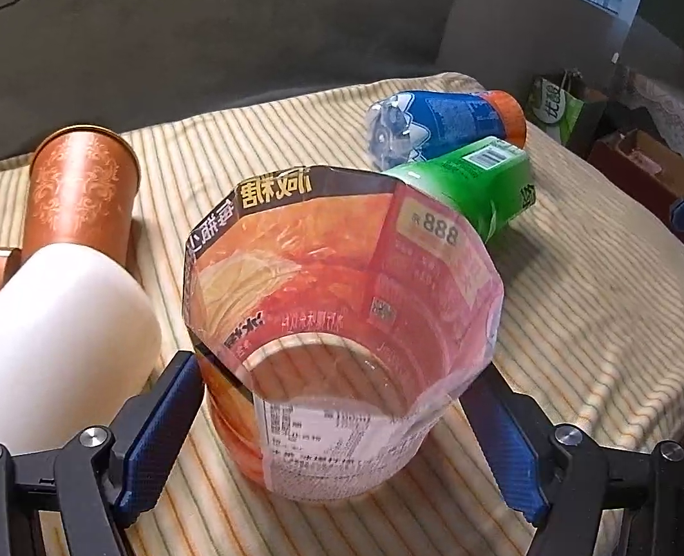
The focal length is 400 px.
Prompt: Along the viewing direction, how far away is point column 66, row 431?
Response: 94 millimeters

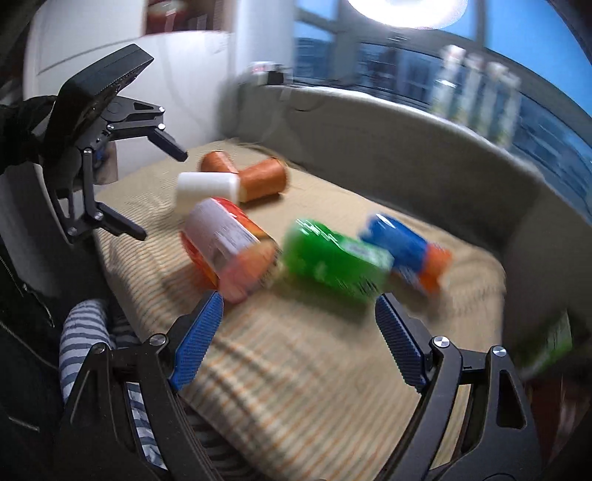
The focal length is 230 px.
Prompt: Along the viewing direction, how far away is point column 272, row 225?
Response: 353 millimeters

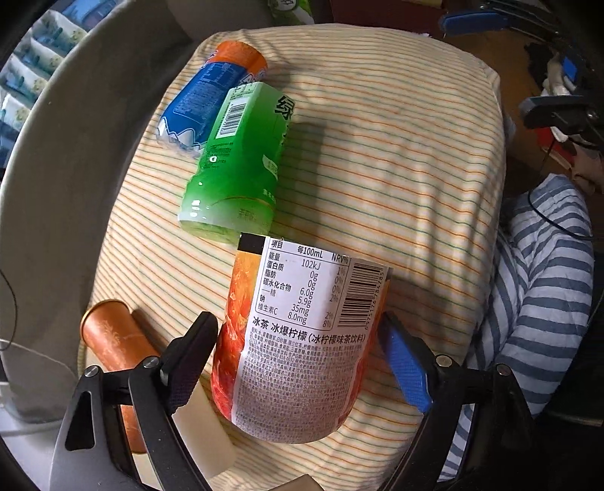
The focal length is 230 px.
Prompt: Along the viewing direction, how far away is point column 320, row 393?
Response: 82 millimeters

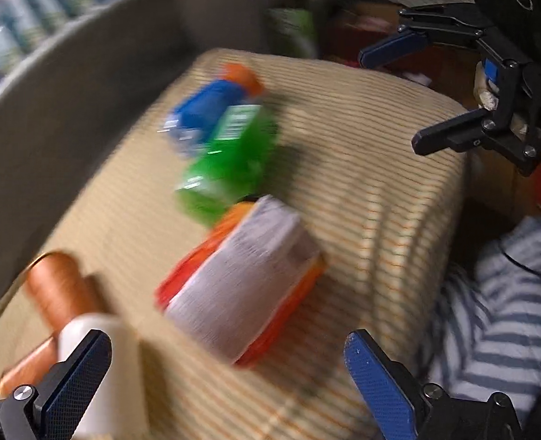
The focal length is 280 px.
Prompt: Along the viewing direction, how far away is point column 28, row 51?
Response: 328 millimeters

